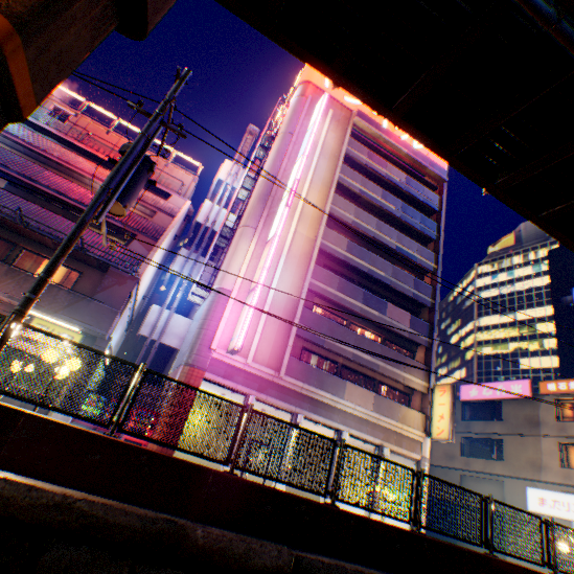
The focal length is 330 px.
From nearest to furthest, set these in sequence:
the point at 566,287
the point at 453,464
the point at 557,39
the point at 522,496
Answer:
the point at 557,39 → the point at 522,496 → the point at 453,464 → the point at 566,287

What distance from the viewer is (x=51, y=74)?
5.08 meters

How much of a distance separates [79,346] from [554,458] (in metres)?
29.9

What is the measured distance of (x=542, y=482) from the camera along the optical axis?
2337cm

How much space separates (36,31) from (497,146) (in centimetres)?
958

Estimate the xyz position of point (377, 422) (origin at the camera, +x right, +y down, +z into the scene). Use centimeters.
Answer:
(528, 795, 1968)

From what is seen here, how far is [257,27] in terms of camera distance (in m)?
7.31

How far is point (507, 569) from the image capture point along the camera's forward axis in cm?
764

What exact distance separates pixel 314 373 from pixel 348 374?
3983 mm

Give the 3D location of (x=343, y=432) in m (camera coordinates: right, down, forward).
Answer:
(3.06, 7.96, 18.32)

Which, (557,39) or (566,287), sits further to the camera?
(566,287)

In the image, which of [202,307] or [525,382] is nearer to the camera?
[202,307]

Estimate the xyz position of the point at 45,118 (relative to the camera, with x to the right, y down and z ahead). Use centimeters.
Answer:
(-1721, -1197, 2322)

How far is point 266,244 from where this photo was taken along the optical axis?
65.2 feet

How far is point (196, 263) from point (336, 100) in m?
18.1

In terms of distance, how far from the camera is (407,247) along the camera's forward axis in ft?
85.3

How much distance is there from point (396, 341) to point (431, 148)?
17613 mm

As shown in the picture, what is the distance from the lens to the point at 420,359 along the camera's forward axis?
2403cm

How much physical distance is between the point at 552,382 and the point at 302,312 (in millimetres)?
20233

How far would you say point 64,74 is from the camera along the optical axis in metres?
5.38

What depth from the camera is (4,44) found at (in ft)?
13.2

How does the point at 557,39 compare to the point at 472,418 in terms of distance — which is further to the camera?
the point at 472,418

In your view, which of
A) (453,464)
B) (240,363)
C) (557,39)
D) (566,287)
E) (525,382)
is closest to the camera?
(557,39)
